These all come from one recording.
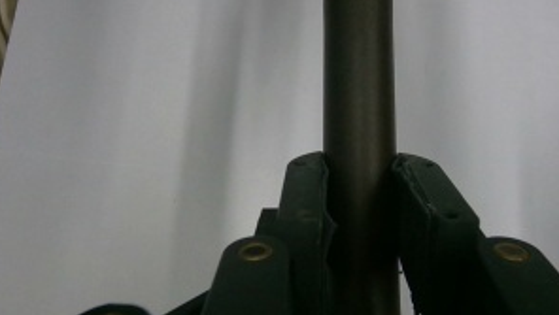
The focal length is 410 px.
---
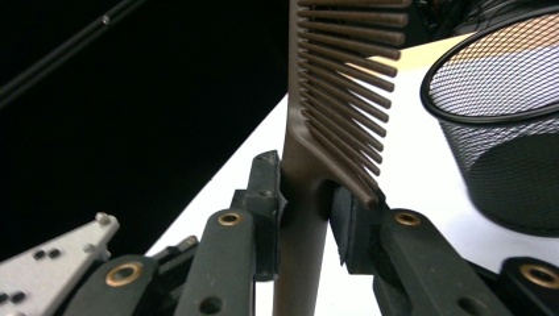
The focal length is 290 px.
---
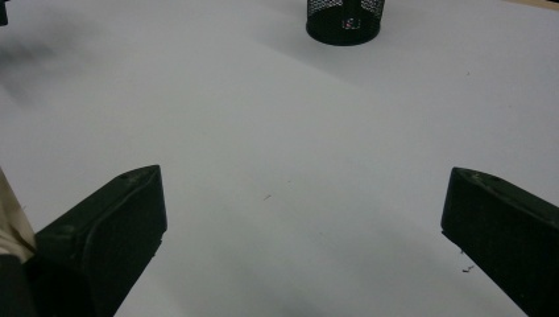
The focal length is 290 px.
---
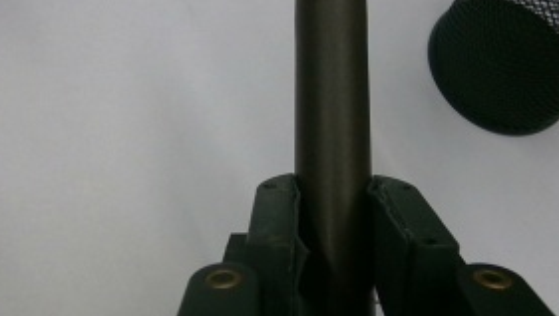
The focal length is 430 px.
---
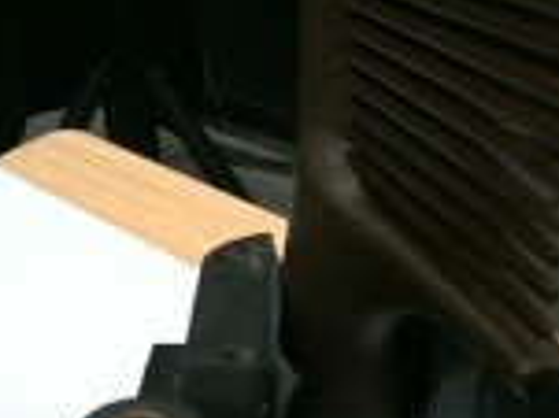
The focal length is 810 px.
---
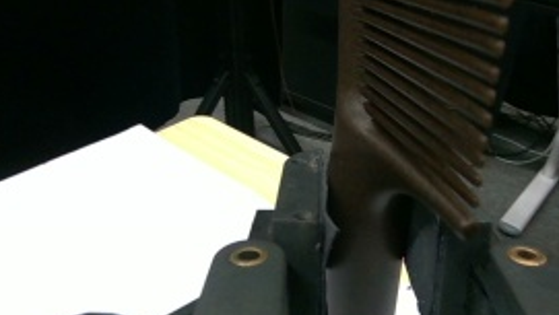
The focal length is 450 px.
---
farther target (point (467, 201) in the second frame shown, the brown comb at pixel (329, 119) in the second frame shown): Point (467, 201) in the second frame shown.
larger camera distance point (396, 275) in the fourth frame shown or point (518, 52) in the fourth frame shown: Point (518, 52) in the fourth frame shown.
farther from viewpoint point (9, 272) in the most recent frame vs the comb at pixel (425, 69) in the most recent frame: Point (9, 272) in the most recent frame.
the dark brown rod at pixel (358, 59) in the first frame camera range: 83 mm.
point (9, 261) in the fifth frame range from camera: 493 mm.
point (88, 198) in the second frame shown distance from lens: 991 mm.
